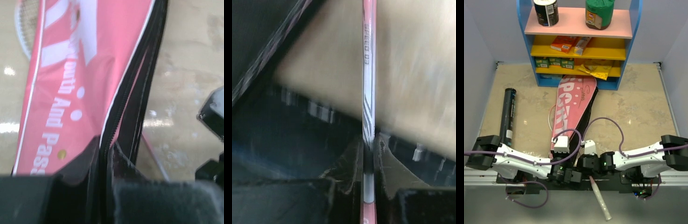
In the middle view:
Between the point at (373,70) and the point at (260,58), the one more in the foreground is the point at (373,70).
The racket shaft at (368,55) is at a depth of 0.123 meters.
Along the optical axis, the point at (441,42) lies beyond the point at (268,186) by 0.087 meters.
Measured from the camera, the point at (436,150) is 0.145 meters away.
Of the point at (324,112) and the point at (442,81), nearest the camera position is the point at (442,81).
